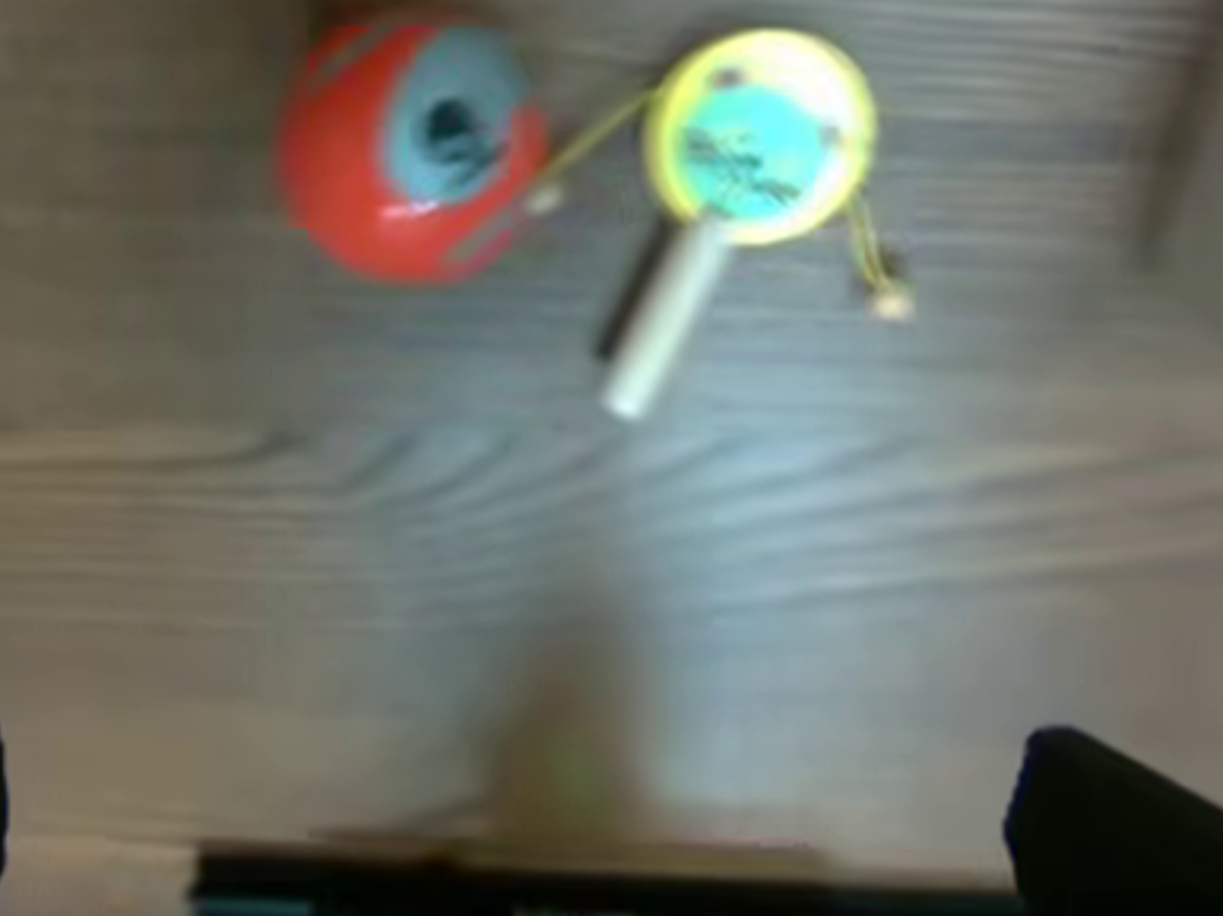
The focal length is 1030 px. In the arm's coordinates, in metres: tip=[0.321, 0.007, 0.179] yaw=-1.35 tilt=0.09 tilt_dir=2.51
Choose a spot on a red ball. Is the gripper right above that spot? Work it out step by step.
Red ball: pixel (416, 128)
Spot straight below the gripper: (564, 166)
Gap right in the picture ≈ -0.028 m
Gap up in the picture ≈ 0.024 m
Picture right, in the arm's axes = (cos(yaw), sin(yaw)) = (cos(-1.35), sin(-1.35)) = (0.219, -0.976)
Picture up, in the arm's axes = (-sin(yaw), cos(yaw)) = (0.976, 0.219)
Move = gap right × picture right + gap up × picture up = -0.028 × (0.219, -0.976) + 0.024 × (0.976, 0.219) = (0.017, 0.033) m
Target = tip + move = (0.321, 0.007) + (0.017, 0.033) = (0.338, 0.040) m
Distance to move = √(0.017² + 0.033²) = 0.037 m
Lined up (within 0.02 m)? 0.037 ≥ 0.02, so no
